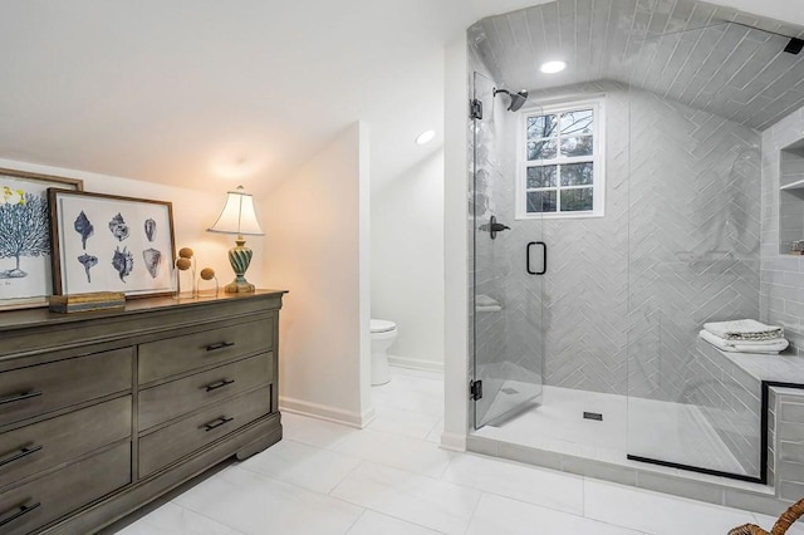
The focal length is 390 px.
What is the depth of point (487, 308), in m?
2.510
